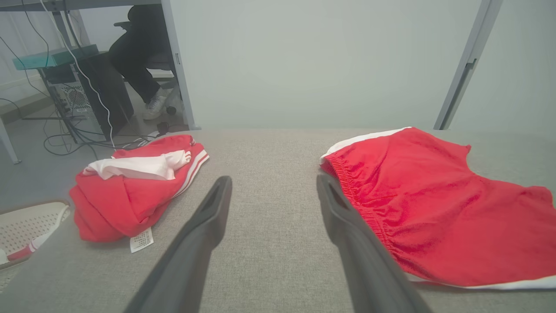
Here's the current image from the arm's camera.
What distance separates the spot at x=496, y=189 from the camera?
29.9 cm
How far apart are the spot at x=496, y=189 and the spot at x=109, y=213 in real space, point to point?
51.5 cm
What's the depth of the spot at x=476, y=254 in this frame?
23.3 cm
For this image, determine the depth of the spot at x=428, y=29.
66.1 cm
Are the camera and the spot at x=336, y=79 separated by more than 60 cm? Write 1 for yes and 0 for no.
1
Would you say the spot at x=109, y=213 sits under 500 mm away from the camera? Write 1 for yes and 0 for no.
1
